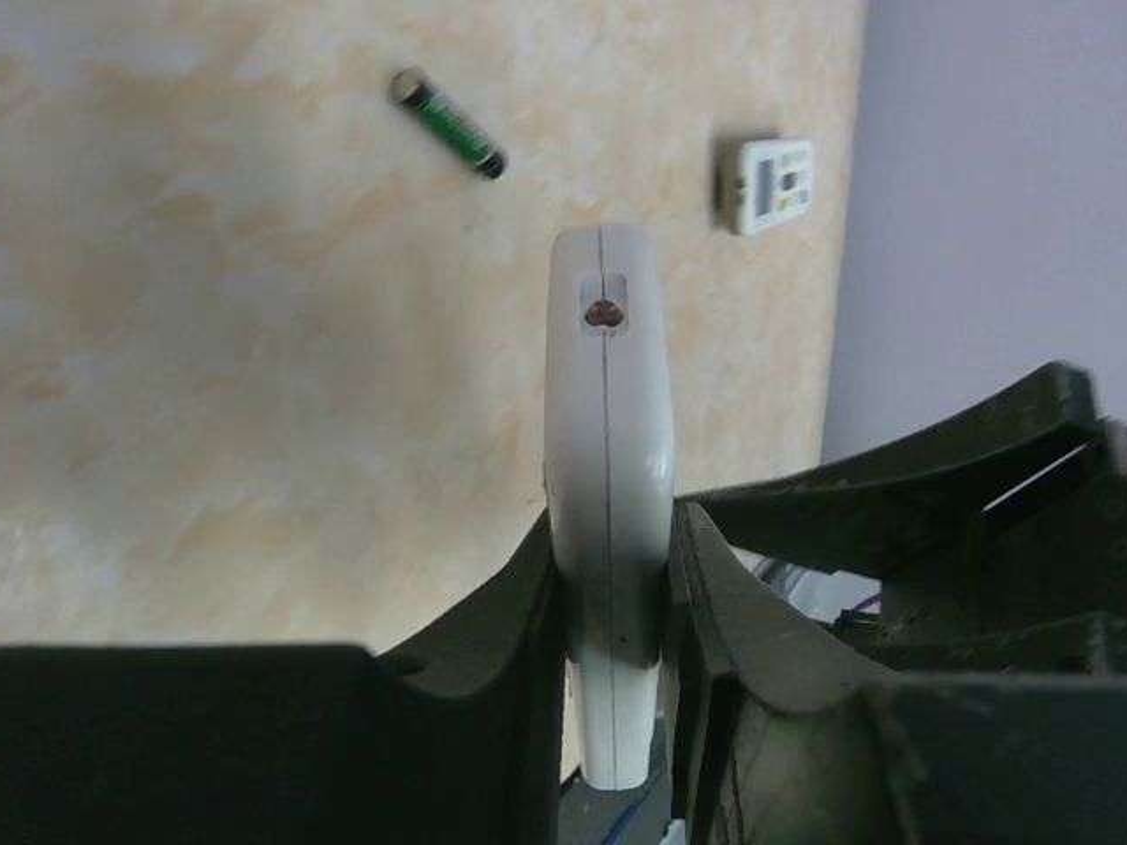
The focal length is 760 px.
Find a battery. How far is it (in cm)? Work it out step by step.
Pixel: (435, 110)
Edge pixels: (397, 74), (500, 172)
Size in the image = √((500 − 397)² + (172 − 74)²) = 142 px
Physical size ≈ 4.2 cm
Distance from the camera = focal length × physical size ÷ size in the image = 760 × 4.2 ÷ 142 = 22.5 cm
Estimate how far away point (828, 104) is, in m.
0.614
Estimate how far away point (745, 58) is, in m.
0.433
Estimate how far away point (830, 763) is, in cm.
4.5
